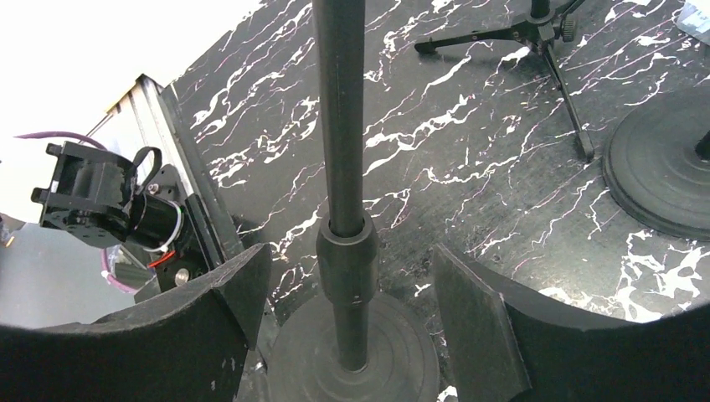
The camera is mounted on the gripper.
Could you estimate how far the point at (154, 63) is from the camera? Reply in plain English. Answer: It's about 615 mm away.
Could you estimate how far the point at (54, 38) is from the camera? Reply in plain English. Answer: It's about 513 mm away.
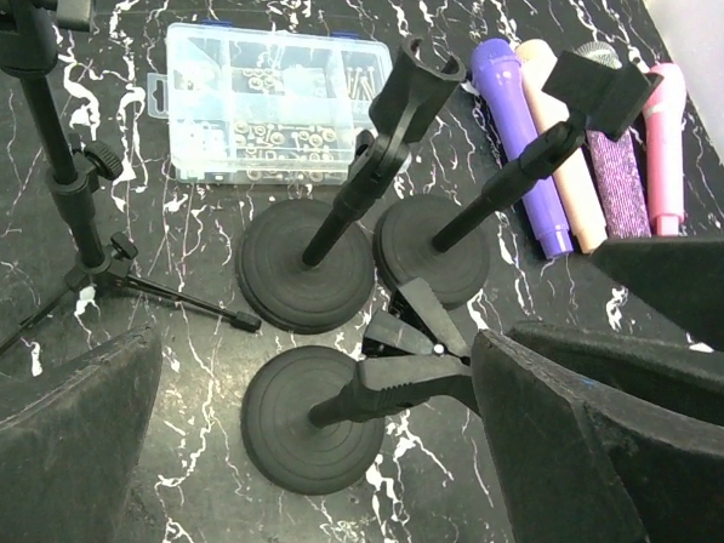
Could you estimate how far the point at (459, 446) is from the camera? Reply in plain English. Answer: It's about 430 mm away.
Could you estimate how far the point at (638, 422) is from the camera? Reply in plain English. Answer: It's about 84 mm away.
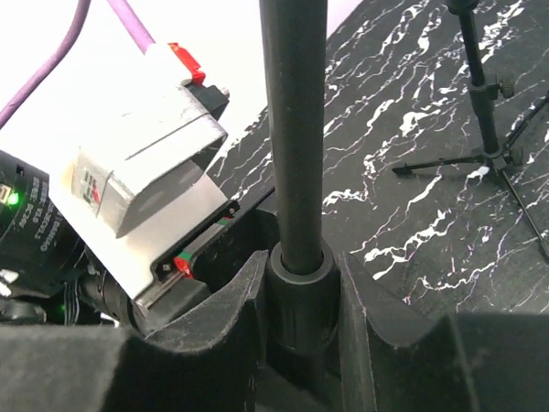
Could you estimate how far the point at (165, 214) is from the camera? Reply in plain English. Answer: It's about 167 mm away.
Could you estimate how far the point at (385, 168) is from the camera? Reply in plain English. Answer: It's about 521 mm away.
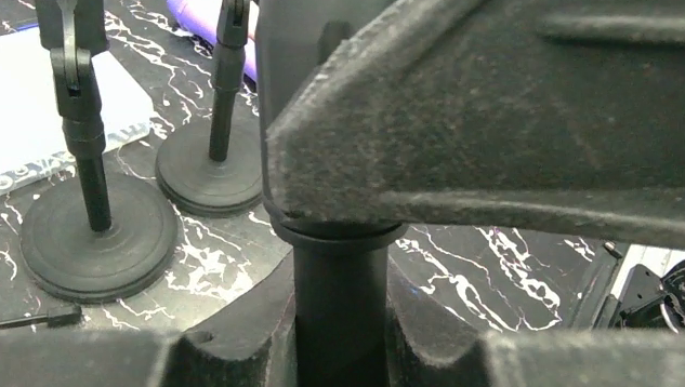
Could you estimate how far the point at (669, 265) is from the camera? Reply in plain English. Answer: It's about 570 mm away.
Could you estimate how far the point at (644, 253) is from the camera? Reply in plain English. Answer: It's about 561 mm away.
